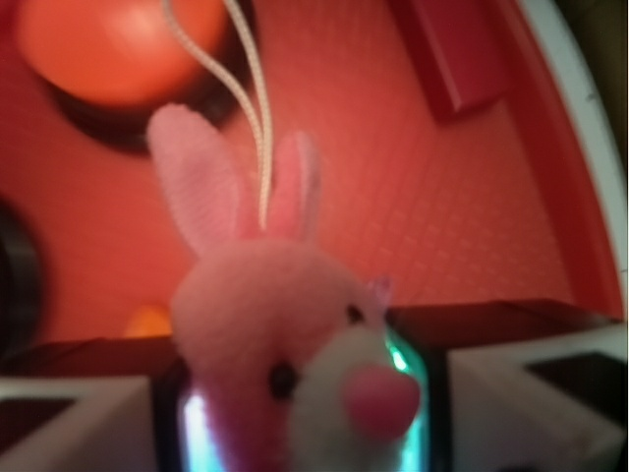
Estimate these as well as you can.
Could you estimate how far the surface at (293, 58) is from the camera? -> 128 millimeters
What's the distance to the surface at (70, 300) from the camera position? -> 121 millimeters
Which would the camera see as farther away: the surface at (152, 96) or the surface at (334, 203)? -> The surface at (334, 203)
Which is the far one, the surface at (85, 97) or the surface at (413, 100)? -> The surface at (413, 100)
